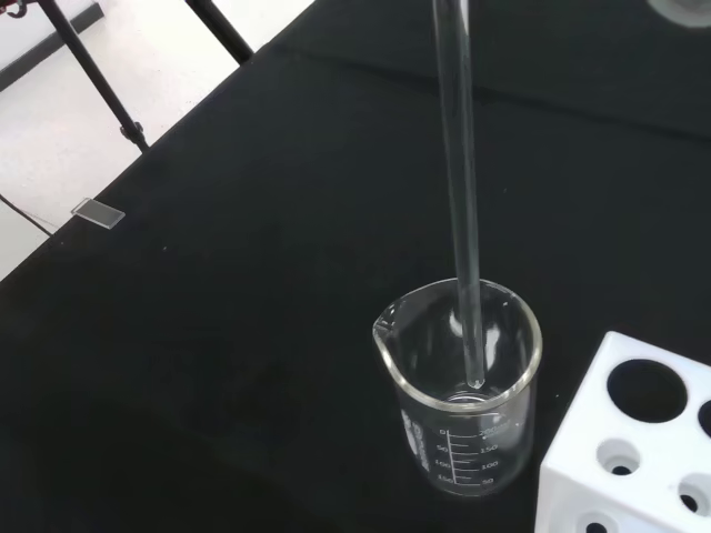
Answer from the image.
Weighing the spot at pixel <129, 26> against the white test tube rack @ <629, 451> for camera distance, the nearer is the white test tube rack @ <629, 451>.
